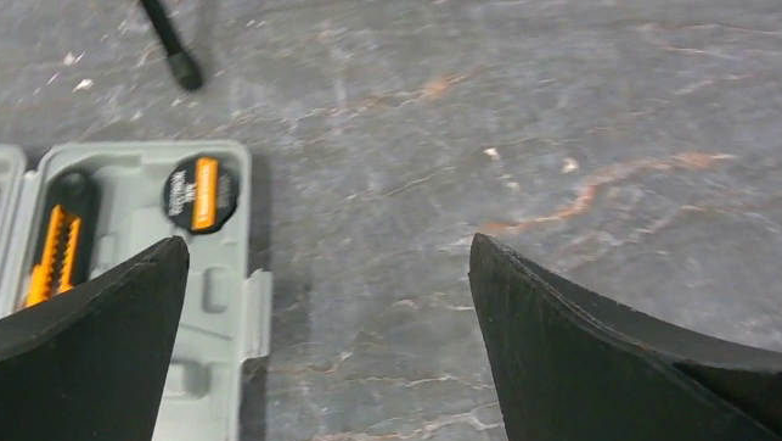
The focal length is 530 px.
| the orange knife located at (56, 240) offset from gripper (L/R) | Left: 147 millimetres |
| the round tape measure located at (198, 193) distance (gripper tips) | 161 millimetres |
| the orange knife located at (56, 240) forward distance from tips along the gripper's axis | 74 millimetres |
